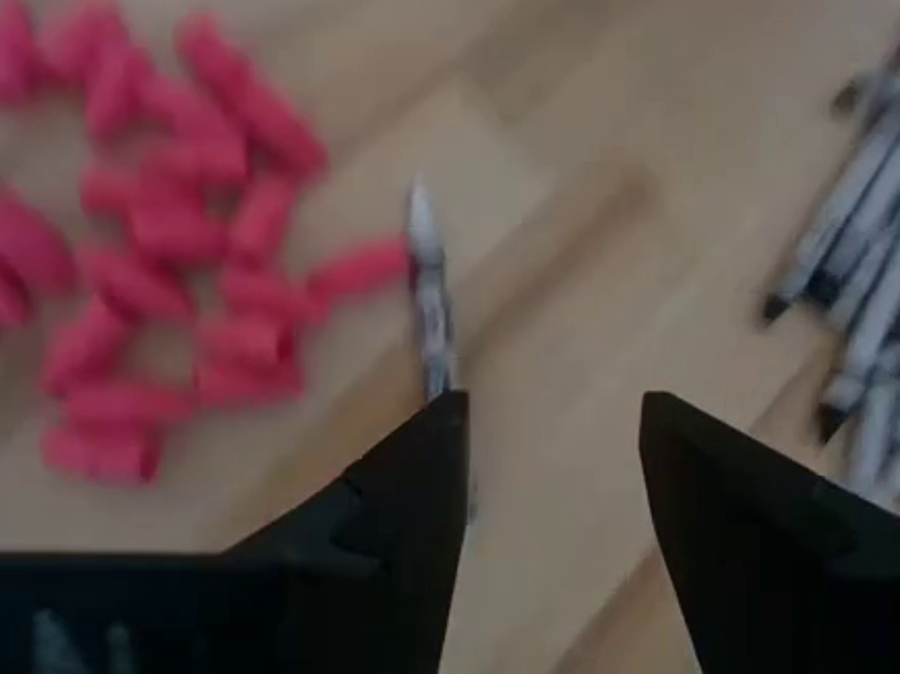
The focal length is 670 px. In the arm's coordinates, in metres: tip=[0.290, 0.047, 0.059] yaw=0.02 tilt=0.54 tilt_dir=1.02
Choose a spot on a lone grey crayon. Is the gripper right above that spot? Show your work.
Lone grey crayon: at (429, 290)
Spot straight below the gripper: (455, 406)
Gap right in the image ≈ -0.008 m
Gap up in the image ≈ 0.029 m
Image right, in the arm's axes = (cos(yaw), sin(yaw)) = (cos(0.02), sin(0.02)) = (1.000, 0.020)
Image up, in the arm's axes = (-sin(yaw), cos(yaw)) = (-0.020, 1.000)
Move = gap right × image right + gap up × image up = -0.008 × (1.000, 0.020) + 0.029 × (-0.020, 1.000) = (-0.009, 0.029) m
Target = tip + move = (0.290, 0.047) + (-0.009, 0.029) = (0.281, 0.076) m
Length of the move = √((-0.009)² + 0.029²) = 0.030 m
Lined up (within 0.02 m)? 0.030 ≥ 0.02, so no
